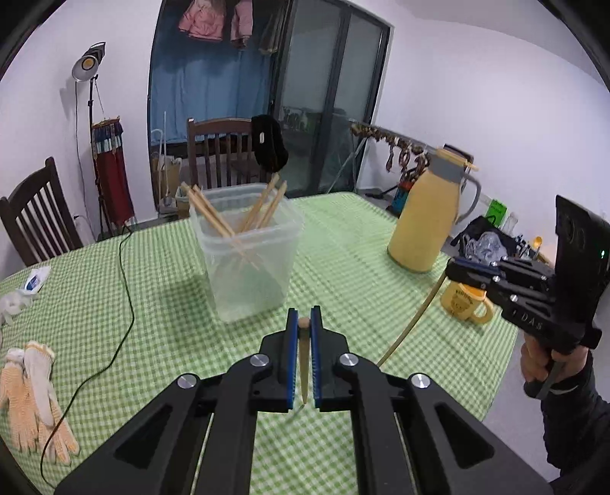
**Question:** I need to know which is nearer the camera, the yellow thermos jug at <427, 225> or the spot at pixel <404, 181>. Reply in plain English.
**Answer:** Comparing the yellow thermos jug at <427, 225> with the spot at pixel <404, 181>, the nearer to the camera is the yellow thermos jug at <427, 225>.

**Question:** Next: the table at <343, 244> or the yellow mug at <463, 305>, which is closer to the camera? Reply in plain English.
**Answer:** Of the table at <343, 244> and the yellow mug at <463, 305>, the camera is closer to the yellow mug.

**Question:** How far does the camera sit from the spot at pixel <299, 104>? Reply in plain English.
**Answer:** In this image, the depth of the spot at pixel <299, 104> is roughly 191 centimetres.

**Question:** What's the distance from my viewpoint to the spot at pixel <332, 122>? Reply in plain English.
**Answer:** Looking through the camera, the spot at pixel <332, 122> is about 220 centimetres away.

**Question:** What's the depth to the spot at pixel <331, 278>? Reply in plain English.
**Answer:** The range from the camera to the spot at pixel <331, 278> is 49 centimetres.

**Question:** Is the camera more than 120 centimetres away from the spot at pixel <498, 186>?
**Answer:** yes

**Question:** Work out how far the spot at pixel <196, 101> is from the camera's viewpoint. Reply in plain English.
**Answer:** The depth of the spot at pixel <196, 101> is 220 centimetres.

